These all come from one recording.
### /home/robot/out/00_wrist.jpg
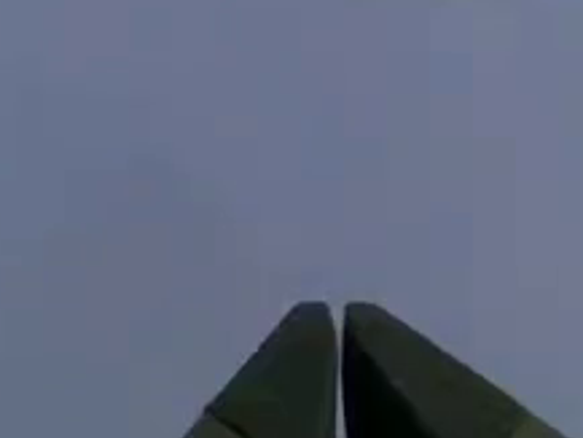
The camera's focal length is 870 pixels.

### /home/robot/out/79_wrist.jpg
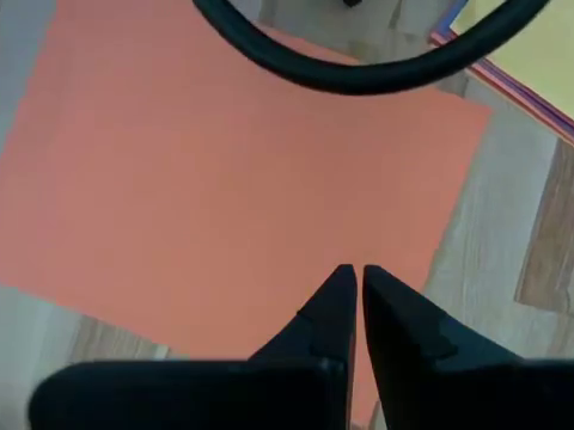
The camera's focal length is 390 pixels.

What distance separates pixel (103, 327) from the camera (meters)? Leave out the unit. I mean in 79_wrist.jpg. 0.280
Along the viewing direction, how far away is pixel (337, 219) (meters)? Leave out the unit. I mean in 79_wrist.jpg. 0.262
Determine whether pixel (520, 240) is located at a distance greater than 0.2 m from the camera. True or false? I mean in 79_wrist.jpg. True.
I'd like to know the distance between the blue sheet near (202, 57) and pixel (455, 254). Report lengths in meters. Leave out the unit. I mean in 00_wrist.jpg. 0.074
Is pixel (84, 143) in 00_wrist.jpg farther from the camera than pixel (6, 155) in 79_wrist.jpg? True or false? False.
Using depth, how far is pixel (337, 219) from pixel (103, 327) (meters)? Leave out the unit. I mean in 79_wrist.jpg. 0.179
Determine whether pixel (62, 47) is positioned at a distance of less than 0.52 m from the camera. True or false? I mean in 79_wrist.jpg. True.
